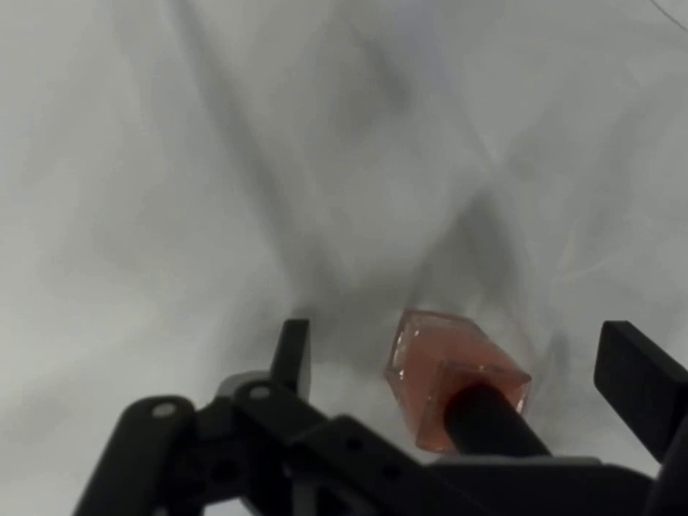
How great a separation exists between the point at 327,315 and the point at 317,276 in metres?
0.01

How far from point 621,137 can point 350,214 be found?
92 millimetres

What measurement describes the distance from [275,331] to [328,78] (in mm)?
81

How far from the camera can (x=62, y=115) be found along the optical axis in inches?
6.14

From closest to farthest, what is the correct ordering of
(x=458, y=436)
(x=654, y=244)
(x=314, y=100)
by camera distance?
(x=458, y=436) < (x=314, y=100) < (x=654, y=244)

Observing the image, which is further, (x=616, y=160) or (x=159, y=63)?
(x=616, y=160)

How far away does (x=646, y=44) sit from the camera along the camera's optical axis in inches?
6.63

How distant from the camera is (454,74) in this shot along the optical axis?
0.540 feet

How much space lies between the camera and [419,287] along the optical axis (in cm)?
17.9

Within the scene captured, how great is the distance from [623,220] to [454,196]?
0.06 m

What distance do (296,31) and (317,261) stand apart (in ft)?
0.23

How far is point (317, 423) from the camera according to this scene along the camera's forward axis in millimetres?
101

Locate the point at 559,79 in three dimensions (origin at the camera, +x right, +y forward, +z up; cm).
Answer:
(6.7, 16.8, 5.6)

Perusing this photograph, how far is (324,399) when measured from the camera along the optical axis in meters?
0.18

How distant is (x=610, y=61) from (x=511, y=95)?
0.109 ft

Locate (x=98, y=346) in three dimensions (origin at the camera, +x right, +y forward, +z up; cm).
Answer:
(-7.7, 17.2, -2.8)

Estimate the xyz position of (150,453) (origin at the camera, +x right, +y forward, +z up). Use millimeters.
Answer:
(-34, 95, -34)

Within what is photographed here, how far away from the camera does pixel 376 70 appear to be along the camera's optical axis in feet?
0.53

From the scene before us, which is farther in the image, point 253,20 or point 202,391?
point 202,391

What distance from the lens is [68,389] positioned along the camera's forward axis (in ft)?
0.57

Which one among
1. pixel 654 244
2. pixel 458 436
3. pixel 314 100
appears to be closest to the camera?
pixel 458 436

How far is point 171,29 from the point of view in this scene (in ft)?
0.50

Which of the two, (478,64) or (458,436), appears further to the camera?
(478,64)
